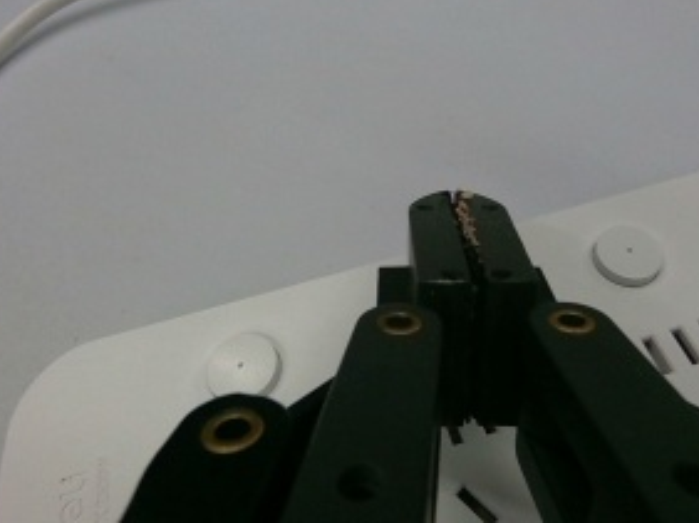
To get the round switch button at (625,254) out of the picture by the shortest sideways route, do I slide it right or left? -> right
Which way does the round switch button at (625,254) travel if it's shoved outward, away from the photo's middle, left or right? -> right
